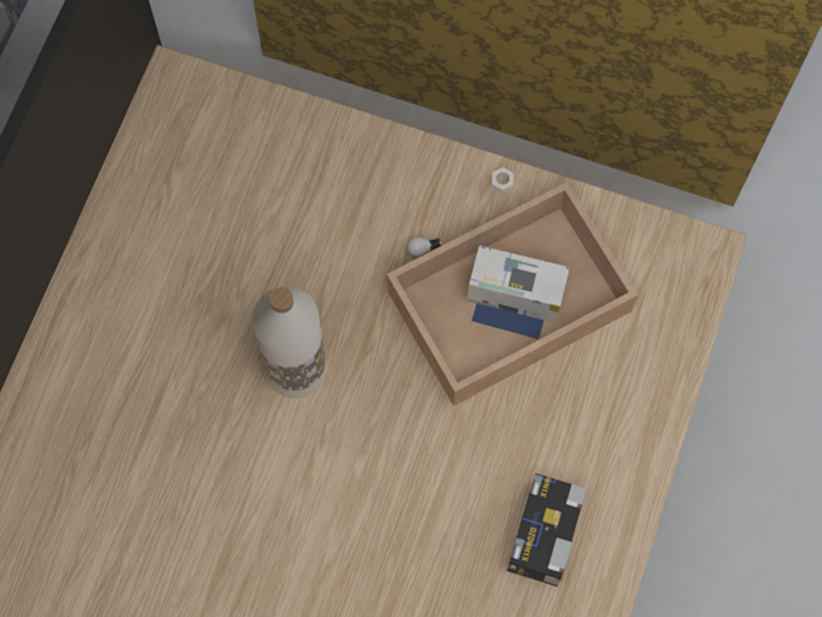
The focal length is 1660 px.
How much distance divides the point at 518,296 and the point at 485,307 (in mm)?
85

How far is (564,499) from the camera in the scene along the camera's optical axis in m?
2.281

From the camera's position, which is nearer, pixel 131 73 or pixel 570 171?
pixel 131 73

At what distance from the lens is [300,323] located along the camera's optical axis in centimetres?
215.5

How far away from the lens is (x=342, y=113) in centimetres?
254.3

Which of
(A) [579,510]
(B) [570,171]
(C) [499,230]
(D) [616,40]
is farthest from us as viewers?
(B) [570,171]

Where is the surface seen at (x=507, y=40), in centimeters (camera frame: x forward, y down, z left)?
(293.0, -47.3, -17.0)

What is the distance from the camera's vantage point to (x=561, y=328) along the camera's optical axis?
2352 millimetres

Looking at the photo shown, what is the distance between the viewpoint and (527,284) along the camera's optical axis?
7.779ft

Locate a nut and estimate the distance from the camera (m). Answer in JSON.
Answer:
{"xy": [503, 174], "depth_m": 2.501}

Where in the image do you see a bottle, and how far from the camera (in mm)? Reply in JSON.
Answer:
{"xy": [290, 341], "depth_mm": 2166}

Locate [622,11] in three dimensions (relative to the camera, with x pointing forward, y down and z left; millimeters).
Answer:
(2708, -485, -345)

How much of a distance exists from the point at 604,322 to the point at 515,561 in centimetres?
38.6

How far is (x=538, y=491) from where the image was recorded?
228.4 centimetres

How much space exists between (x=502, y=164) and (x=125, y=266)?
587 mm

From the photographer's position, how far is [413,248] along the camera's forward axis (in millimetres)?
2443

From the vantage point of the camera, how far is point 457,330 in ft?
7.961

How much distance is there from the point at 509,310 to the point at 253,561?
518mm
